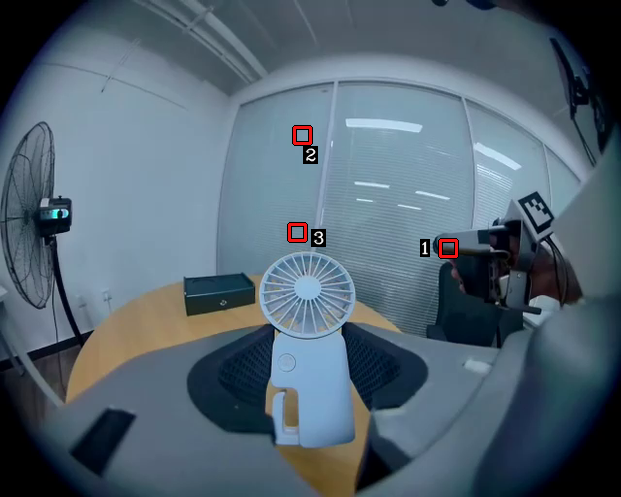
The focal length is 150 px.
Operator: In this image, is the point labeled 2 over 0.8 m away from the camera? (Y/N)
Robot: Y.
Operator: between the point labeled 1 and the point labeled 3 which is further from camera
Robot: The point labeled 3.
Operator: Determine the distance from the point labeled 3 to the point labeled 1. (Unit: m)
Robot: 1.049 m.
